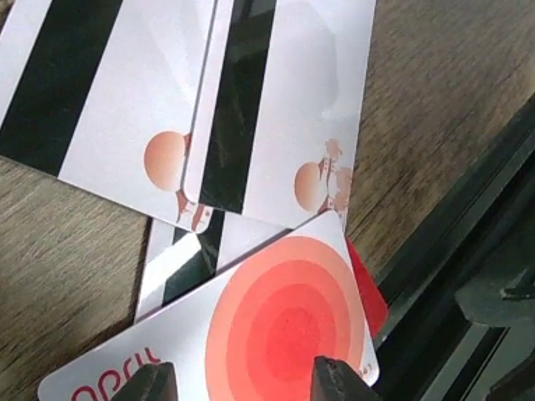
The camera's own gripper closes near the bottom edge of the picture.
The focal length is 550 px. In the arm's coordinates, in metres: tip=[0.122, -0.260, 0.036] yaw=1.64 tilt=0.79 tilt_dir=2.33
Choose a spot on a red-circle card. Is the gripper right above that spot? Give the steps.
Red-circle card: pixel (243, 337)
Where the gripper would land: (166, 361)
Gap right in the image: about 0.021 m
Gap up in the image: about 0.003 m
Image right, in the arm's axes = (cos(yaw), sin(yaw)) = (cos(1.64), sin(1.64)) = (-0.069, 0.998)
Image up, in the arm's axes = (-sin(yaw), cos(yaw)) = (-0.998, -0.069)
Move = gap right * image right + gap up * image up = 0.021 * (-0.069, 0.998) + 0.003 * (-0.998, -0.069) = (-0.004, 0.021) m
New position = tip + move = (0.122, -0.260) + (-0.004, 0.021) = (0.118, -0.239) m
Length of the move = sqrt((-0.004)^2 + 0.021^2) = 0.021 m
Lined up (within 0.02 m)? 0.021 >= 0.02, so no
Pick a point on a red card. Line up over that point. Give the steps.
Red card: pixel (373, 302)
Where the gripper would land: (166, 361)
Gap right in the image: about 0.070 m
Gap up in the image: about 0.005 m
Image right, in the arm's axes = (cos(yaw), sin(yaw)) = (cos(1.64), sin(1.64)) = (-0.069, 0.998)
Image up, in the arm's axes = (-sin(yaw), cos(yaw)) = (-0.998, -0.069)
Move = gap right * image right + gap up * image up = 0.070 * (-0.069, 0.998) + 0.005 * (-0.998, -0.069) = (-0.010, 0.070) m
New position = tip + move = (0.122, -0.260) + (-0.010, 0.070) = (0.112, -0.190) m
Length of the move = sqrt((-0.010)^2 + 0.070^2) = 0.071 m
Lined up already (within 0.02 m)? 0.071 >= 0.02, so no
